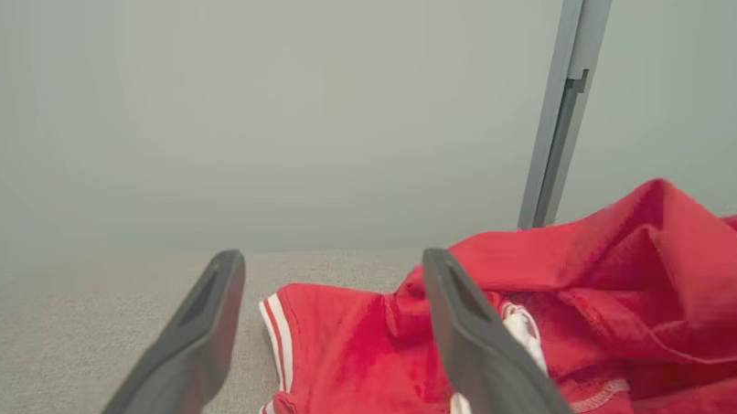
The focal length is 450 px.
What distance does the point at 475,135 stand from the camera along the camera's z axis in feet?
2.329

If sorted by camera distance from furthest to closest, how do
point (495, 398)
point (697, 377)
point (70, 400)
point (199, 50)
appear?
point (199, 50)
point (70, 400)
point (697, 377)
point (495, 398)

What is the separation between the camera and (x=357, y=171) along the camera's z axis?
70.7cm

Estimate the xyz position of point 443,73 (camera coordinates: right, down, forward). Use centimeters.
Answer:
(10.7, -19.2, 66.5)

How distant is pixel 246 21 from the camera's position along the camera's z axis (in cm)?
60.0

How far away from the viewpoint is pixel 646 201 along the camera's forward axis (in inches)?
9.19

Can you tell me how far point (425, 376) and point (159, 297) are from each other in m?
0.247

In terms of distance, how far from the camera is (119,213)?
679mm

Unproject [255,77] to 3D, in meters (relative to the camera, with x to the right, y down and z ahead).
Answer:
(-0.158, -0.182, 0.631)

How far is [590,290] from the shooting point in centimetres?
24.0

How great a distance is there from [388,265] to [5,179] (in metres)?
0.605

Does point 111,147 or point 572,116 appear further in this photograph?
point 572,116

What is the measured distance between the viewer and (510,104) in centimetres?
69.8

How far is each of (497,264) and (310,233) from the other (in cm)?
51.2

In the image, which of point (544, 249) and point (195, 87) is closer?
point (544, 249)

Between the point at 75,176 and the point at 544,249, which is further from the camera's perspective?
the point at 75,176

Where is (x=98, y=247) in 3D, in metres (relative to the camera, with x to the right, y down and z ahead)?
(-0.432, 0.064, 0.687)

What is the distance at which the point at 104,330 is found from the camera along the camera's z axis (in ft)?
1.071

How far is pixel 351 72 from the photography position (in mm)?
646

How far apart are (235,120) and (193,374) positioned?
0.622 metres

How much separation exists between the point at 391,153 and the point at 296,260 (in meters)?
0.317

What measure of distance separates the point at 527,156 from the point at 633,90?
18.4 centimetres

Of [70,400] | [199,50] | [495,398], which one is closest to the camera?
[495,398]
